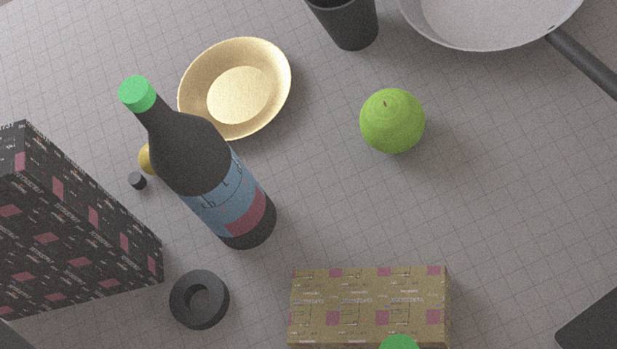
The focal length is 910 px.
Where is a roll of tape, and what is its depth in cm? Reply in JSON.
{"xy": [189, 289], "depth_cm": 104.7}
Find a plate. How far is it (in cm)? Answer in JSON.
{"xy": [236, 86], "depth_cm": 117.0}
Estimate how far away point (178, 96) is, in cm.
116.7
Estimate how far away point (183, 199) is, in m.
0.956
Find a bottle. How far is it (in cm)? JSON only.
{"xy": [201, 169], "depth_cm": 90.3}
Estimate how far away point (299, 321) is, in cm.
96.5
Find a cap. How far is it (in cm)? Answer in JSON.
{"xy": [137, 180], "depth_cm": 113.3}
